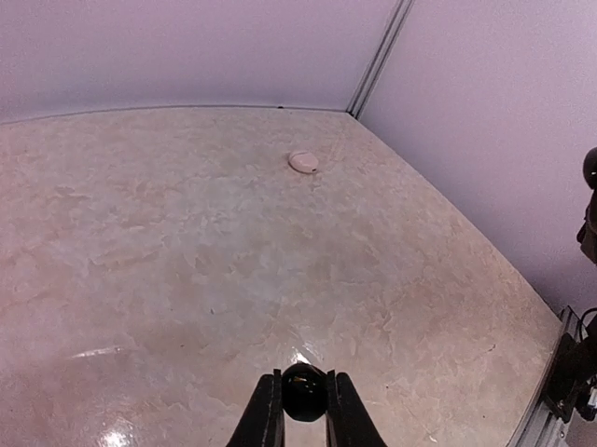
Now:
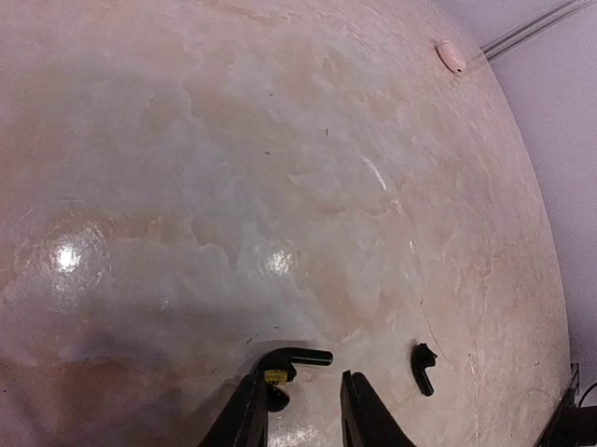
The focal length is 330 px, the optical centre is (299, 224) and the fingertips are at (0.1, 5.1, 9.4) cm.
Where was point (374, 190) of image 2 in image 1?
[256, 328]
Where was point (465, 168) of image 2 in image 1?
[337, 255]
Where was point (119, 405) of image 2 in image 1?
out of view
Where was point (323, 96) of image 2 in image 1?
[202, 288]
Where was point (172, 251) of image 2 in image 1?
[157, 414]
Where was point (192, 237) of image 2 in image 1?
[163, 404]
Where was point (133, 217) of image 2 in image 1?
[134, 406]
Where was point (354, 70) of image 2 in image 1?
[219, 250]
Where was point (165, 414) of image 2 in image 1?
out of view
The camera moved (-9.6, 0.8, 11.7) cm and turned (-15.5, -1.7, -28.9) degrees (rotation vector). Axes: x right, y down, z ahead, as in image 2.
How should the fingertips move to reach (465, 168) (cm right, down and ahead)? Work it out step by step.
In image 1: (337, 255)
Lens distortion: too large to triangulate
Depth ≈ 28.4 cm
Right of the camera ≈ 15.7 cm
Down from the camera ≈ -5.3 cm
Offset = (right, down, depth) − fingertips = (15.7, -5.3, 28.4) − (0.1, 5.1, 9.4) = (15.6, -10.4, 19.0) cm
Between the fingers? no
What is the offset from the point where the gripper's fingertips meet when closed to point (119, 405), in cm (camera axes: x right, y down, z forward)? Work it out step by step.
In image 1: out of view, so can't triangulate
Depth ≈ 8.4 cm
Right of the camera ≈ -5.8 cm
Down from the camera ≈ 5.9 cm
Offset = (right, down, depth) − fingertips = (-5.8, 5.9, 8.4) − (0.1, 5.1, 9.4) = (-5.9, 0.8, -1.0) cm
Between the fingers? no
